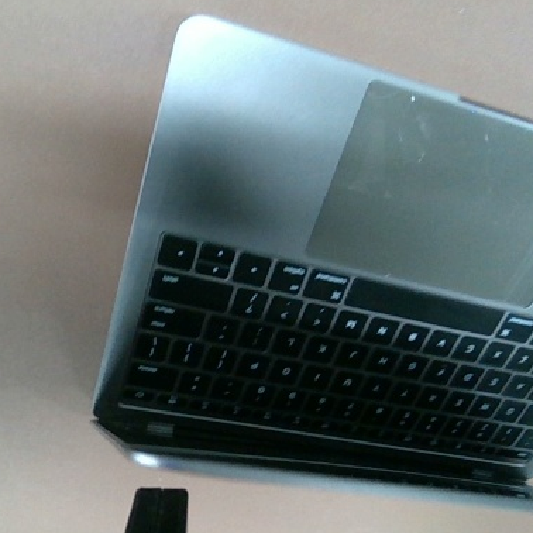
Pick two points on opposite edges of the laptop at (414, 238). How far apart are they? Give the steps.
Physical span ≈ 21.6 cm
Edge pixels: (361, 484), (447, 91)
Span in the image = √((447 − 361)² + (484 − 91)²) = 402 px
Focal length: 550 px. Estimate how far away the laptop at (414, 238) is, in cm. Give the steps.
Distance = focal length × physical span ÷ span in the image = 550 × 21.6 ÷ 402 = 29.6 cm
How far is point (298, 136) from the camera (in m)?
0.240
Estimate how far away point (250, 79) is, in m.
0.227
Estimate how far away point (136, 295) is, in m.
0.273
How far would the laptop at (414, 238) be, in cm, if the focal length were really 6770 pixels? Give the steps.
Distance = focal length × physical span ÷ span in the image = 6770 × 21.6 ÷ 402 = 363.8 cm
